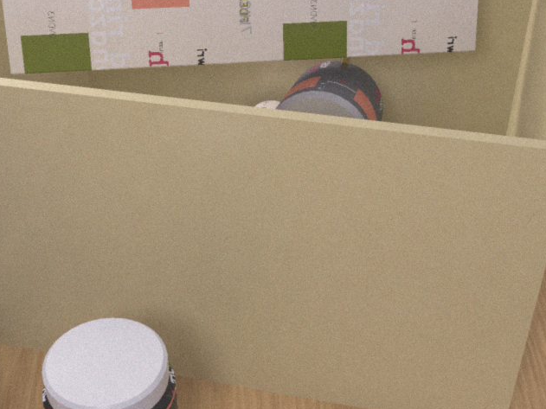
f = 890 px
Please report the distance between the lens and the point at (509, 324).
Close to 0.519 m.
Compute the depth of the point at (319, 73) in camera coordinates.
Roughly 0.653 m.
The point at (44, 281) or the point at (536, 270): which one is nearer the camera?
The point at (536, 270) is nearer.
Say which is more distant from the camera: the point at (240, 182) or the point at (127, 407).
The point at (240, 182).
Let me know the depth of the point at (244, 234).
About 0.521 m.
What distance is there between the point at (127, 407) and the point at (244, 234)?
0.138 m
